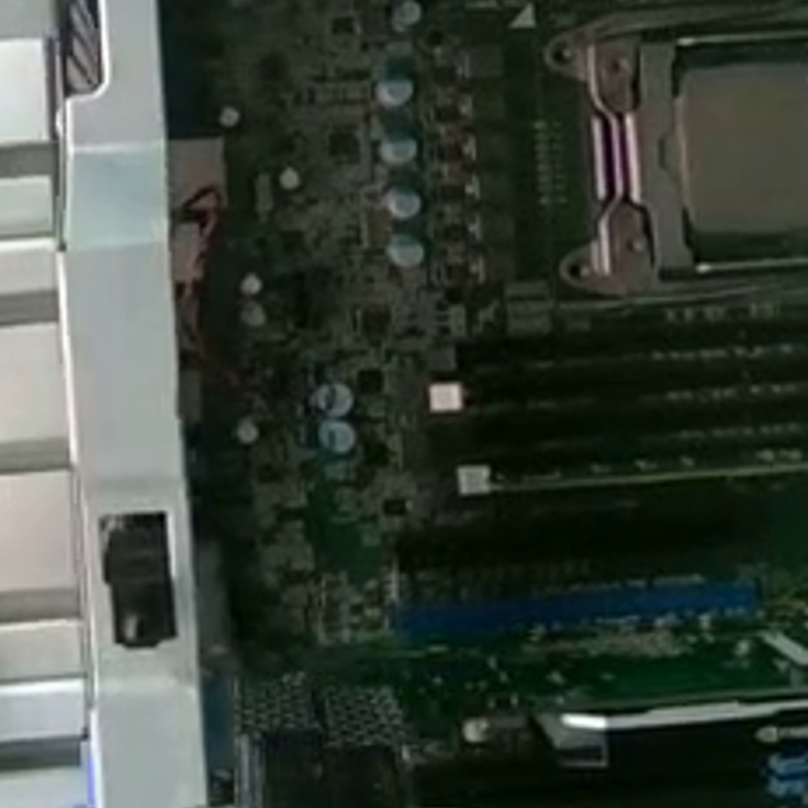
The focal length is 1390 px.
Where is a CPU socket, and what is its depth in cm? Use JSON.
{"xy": [750, 127], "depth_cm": 35.4}
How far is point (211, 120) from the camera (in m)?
0.351
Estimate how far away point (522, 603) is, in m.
0.353
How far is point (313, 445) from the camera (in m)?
0.355
